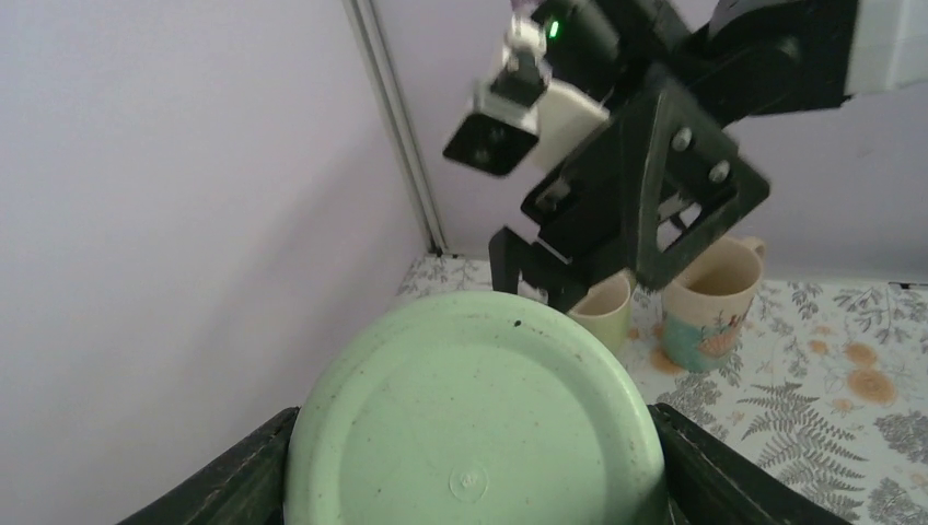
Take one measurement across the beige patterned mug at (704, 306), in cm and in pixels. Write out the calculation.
Real size ≈ 15.4 cm
Edge pixels: (683, 367), (729, 237)
Size in the image = √((729 − 683)² + (367 − 237)²) = 138 px
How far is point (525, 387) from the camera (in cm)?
7.8
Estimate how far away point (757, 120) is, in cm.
54.6
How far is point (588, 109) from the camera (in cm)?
23.7
